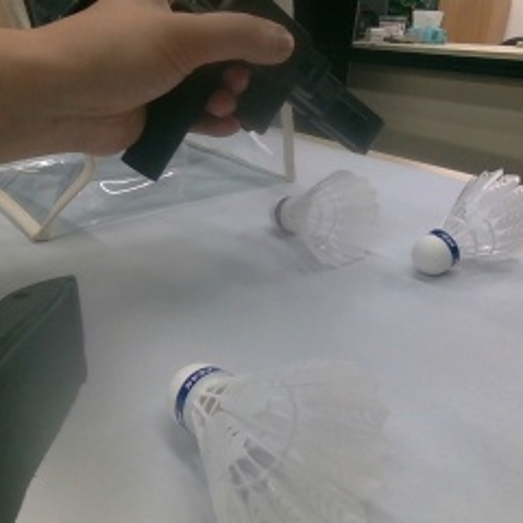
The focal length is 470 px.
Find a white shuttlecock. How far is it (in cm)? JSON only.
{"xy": [495, 225], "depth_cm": 29.2}
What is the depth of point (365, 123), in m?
0.274
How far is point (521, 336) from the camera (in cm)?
24.2
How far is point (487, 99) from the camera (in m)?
1.471
